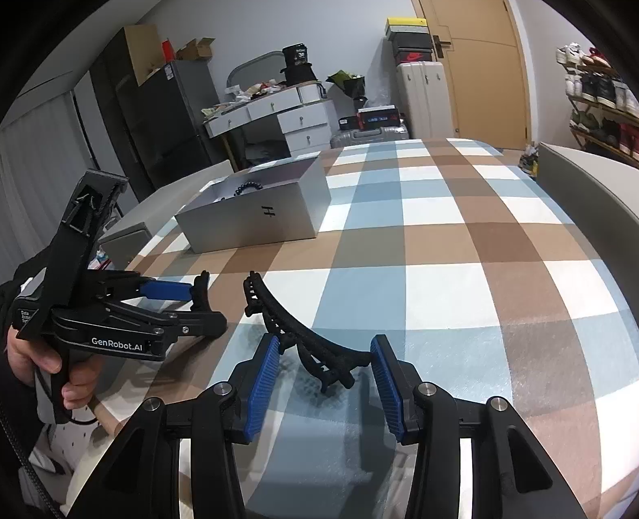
[request] Does the spot at <313, 181> sit beyond the 0.42ft mark from the camera? Return a boolean.
[reply] True
[request] Of the spot at <399, 120> and the spot at <514, 192>, which has the smaller depth?
[reply] The spot at <514, 192>.
[request] i need the depth for the spot at <176, 91>
[reply] 4.7ft.
[request] Please estimate how far the spot at <176, 91> lies from the spot at <514, 192>.
[reply] 7.4ft.
[request] how about the spot at <444, 413>, is it farther than 0.09ft from the camera
Return a boolean.
[reply] True
